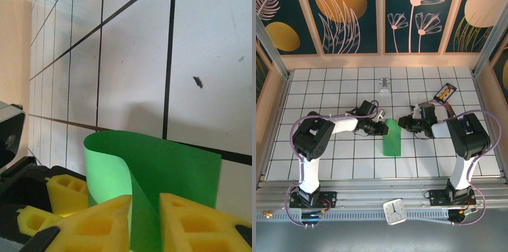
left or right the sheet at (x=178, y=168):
Right.
